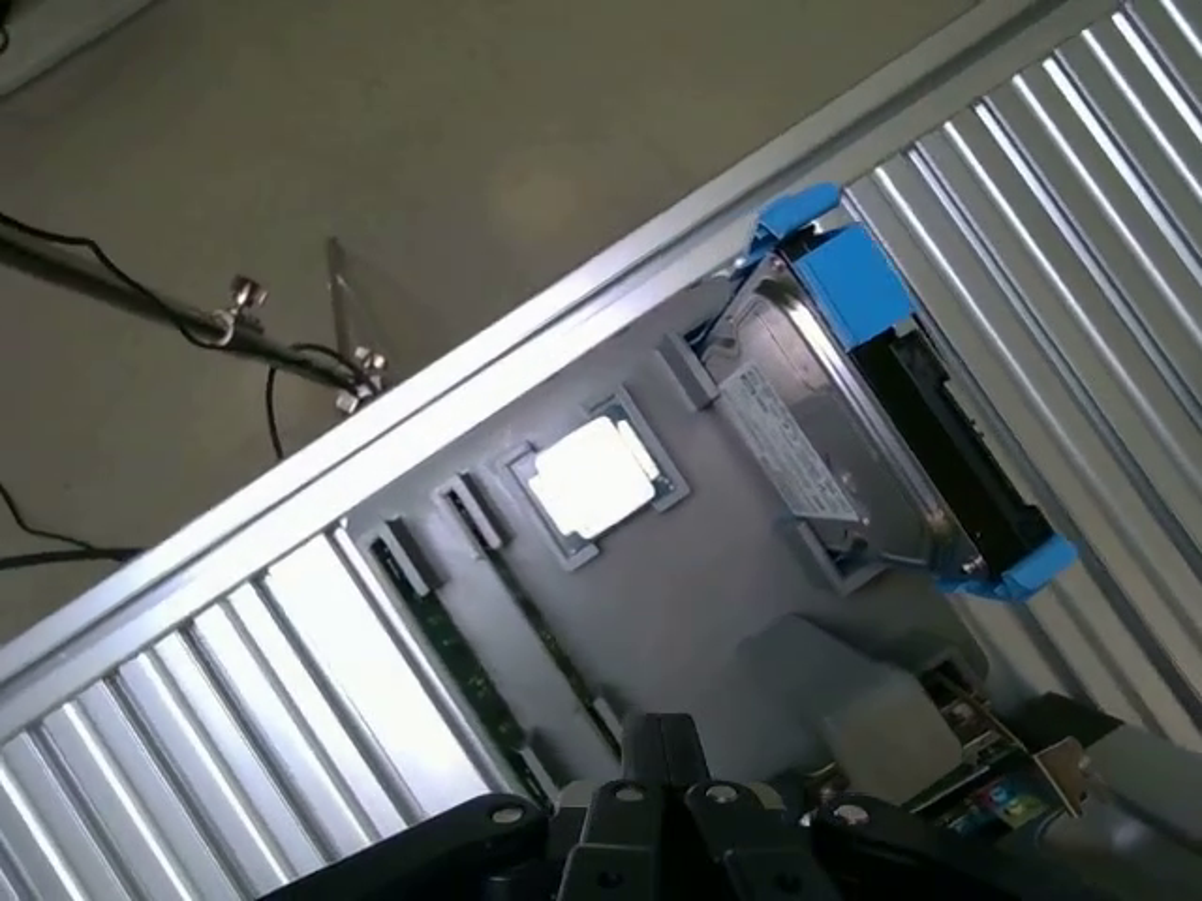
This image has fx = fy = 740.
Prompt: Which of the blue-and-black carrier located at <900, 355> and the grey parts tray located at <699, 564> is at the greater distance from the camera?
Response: the grey parts tray

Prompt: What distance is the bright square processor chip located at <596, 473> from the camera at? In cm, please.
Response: 31.6 cm

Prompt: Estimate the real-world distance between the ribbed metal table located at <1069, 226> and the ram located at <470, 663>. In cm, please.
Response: 34.2 cm

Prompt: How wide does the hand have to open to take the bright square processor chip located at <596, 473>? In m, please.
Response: 0.051 m

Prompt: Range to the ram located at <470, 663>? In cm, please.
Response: 31.7 cm

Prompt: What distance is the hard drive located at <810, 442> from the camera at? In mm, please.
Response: 232 mm

